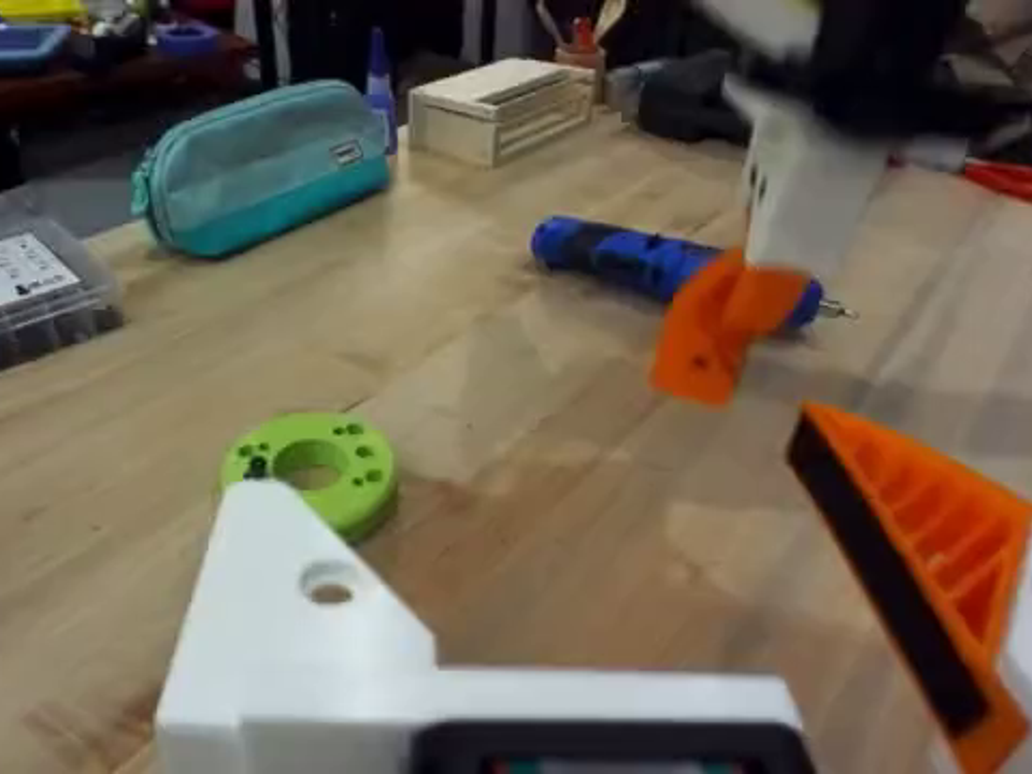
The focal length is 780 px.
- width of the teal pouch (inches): 4.0
